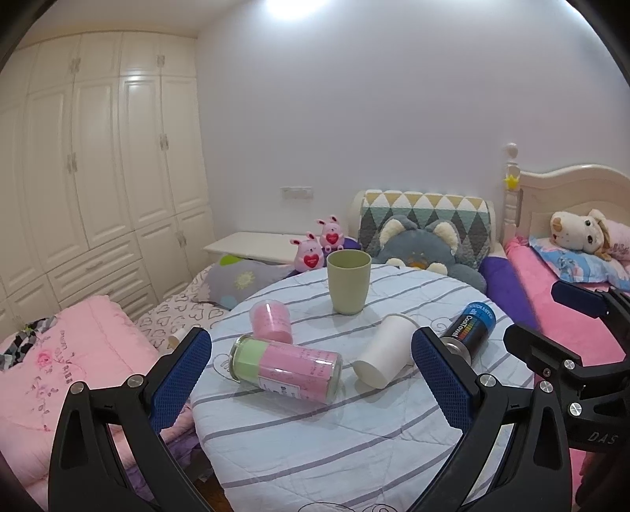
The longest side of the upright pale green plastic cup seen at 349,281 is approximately 12.2 cm.
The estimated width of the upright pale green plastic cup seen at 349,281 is 7.4 cm.
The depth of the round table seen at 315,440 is 21.4 cm.
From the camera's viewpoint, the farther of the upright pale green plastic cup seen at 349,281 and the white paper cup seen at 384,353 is the upright pale green plastic cup.
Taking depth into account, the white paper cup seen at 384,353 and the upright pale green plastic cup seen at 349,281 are 15.6 cm apart.
